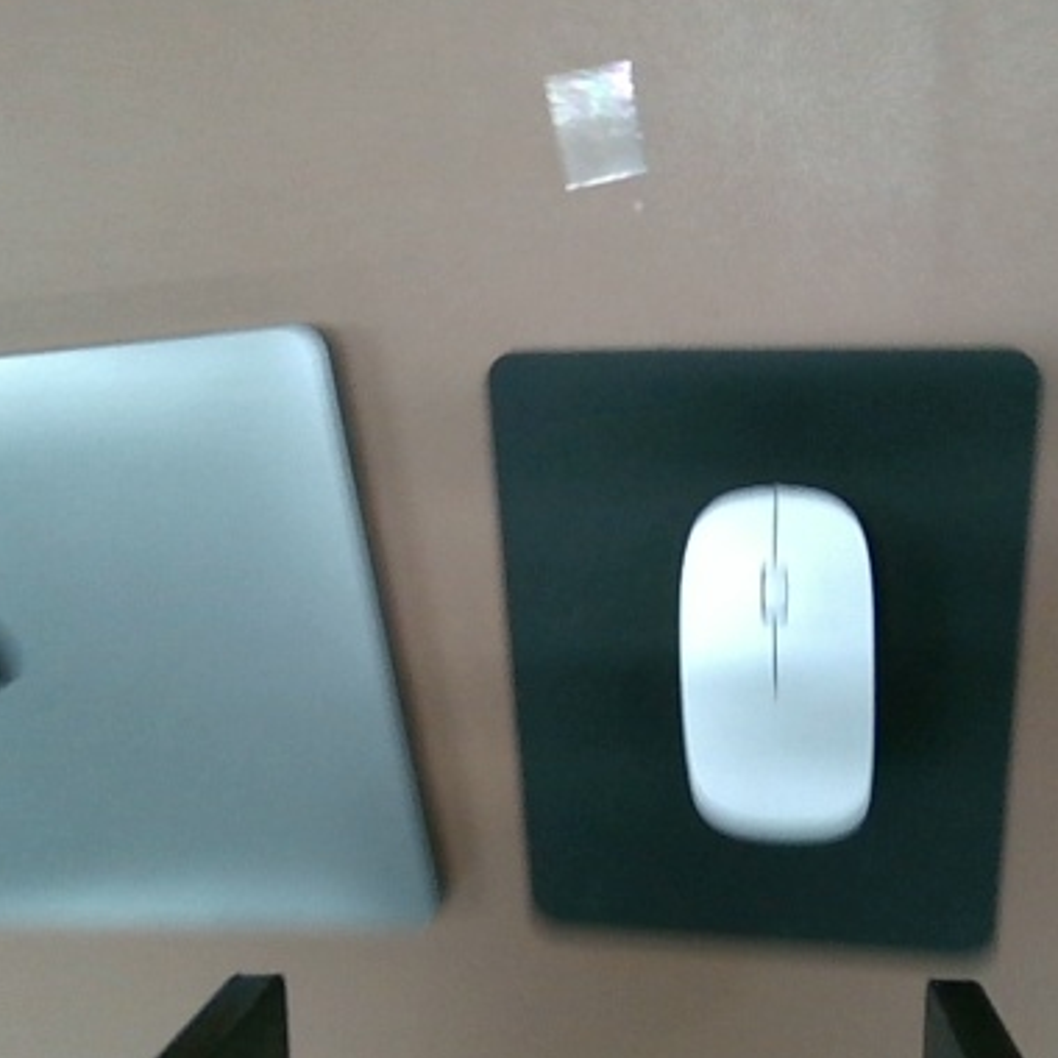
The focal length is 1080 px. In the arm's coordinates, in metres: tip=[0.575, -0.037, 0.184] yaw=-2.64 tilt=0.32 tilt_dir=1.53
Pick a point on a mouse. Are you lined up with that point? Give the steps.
Mouse: at (775, 563)
Where the gripper would land: (741, 595)
Gap right in the image: about 0.010 m
Gap up in the image: about 0.010 m
Image right, in the arm's axes = (cos(yaw), sin(yaw)) = (cos(-2.64), sin(-2.64)) = (-0.877, -0.481)
Image up, in the arm's axes = (-sin(yaw), cos(yaw)) = (0.481, -0.877)
Move = gap right * image right + gap up * image up = 0.010 * (-0.877, -0.481) + 0.010 * (0.481, -0.877) = (-0.004, -0.014) m
Goal = tip + move = (0.575, -0.037) + (-0.004, -0.014) = (0.571, -0.051) m
Length of the move = sqrt((-0.004)^2 + (-0.014)^2) = 0.015 m
Lined up (within 0.02 m)? 0.015 < 0.02, so yes
